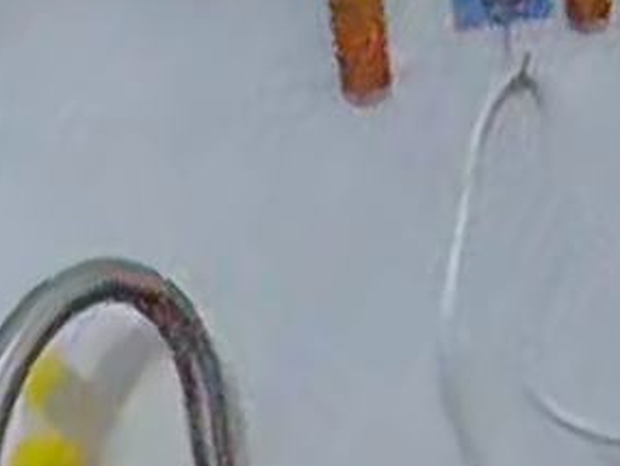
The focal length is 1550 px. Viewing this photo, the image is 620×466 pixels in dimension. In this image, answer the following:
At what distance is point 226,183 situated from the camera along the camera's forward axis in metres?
0.935

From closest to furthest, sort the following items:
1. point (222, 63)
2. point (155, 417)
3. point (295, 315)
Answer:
point (155, 417)
point (222, 63)
point (295, 315)

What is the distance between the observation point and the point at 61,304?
0.639m

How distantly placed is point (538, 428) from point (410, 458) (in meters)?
0.094

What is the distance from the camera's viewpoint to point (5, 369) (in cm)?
64.4

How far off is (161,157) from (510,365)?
0.246 meters

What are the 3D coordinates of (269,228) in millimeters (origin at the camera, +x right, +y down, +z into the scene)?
(-24, -3, 940)

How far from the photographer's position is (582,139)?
2.834 ft

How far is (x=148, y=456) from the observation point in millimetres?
796

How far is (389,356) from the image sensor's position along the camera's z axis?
965 millimetres

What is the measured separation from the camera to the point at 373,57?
0.859 metres

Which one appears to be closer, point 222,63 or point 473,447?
point 222,63

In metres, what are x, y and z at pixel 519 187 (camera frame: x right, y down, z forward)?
(0.118, -0.026, 0.878)

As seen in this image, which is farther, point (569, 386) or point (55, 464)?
point (569, 386)

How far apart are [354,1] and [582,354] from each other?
0.836 ft

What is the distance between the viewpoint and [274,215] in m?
0.932

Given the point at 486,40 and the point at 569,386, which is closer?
the point at 486,40

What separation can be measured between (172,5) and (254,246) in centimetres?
16.7

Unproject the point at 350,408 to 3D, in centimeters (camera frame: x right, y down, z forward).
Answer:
(2.5, 11.1, 99.6)

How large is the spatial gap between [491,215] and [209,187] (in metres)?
0.175

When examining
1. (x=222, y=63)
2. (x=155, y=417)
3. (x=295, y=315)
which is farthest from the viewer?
(x=295, y=315)

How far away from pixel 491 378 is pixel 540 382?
30mm

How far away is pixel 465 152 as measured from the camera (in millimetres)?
870
